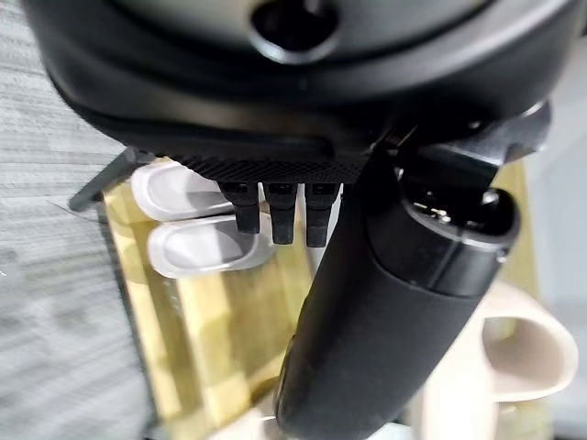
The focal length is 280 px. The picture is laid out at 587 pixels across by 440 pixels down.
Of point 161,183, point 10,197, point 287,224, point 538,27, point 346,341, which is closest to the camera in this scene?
point 538,27

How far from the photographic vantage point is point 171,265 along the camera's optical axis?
339mm

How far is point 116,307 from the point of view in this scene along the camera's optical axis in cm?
56.1

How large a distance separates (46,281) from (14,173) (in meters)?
0.20

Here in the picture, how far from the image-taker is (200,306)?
383 mm

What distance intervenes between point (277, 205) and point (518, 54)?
0.12m

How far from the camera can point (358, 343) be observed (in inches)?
2.45

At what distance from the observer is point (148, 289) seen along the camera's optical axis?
0.50 m

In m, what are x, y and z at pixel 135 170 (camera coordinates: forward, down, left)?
(0.330, -0.072, 0.205)

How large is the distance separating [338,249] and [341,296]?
0.01 metres

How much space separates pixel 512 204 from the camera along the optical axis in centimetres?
5.5

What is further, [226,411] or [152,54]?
[226,411]

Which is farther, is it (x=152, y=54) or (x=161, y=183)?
(x=161, y=183)

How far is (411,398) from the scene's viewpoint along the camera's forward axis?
0.07 m

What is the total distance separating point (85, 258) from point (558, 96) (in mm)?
780

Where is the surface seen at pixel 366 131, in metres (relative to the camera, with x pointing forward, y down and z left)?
(0.053, -0.019, -0.011)

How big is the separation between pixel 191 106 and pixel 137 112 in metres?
0.01

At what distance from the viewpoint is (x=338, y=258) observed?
6.2 cm

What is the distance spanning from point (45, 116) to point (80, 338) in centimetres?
41.9

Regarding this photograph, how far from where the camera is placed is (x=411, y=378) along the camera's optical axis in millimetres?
65

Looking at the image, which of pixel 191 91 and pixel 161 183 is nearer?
pixel 191 91

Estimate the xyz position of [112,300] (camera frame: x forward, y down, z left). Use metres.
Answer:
(0.558, 0.141, 0.393)

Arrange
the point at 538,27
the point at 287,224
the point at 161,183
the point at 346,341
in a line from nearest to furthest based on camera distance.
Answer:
the point at 538,27 < the point at 346,341 < the point at 287,224 < the point at 161,183
